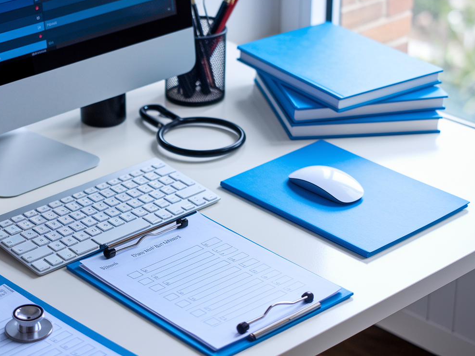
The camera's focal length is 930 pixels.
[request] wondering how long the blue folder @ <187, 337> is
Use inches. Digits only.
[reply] 12.0
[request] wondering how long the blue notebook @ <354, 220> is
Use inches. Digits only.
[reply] 12.0
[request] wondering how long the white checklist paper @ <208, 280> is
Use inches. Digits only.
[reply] 11.3
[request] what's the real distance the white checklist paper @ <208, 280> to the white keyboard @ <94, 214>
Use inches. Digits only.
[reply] 7.5
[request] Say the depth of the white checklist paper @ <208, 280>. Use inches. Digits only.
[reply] 41.0
